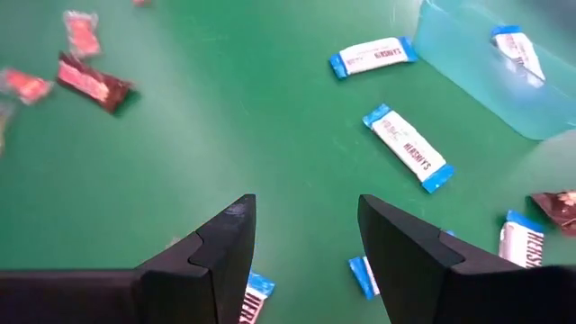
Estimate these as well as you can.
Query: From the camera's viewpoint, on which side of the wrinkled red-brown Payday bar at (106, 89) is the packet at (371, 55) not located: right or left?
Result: left
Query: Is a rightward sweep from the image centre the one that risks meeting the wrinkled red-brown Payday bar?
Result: no
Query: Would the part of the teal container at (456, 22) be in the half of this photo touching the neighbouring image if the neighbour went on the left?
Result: no
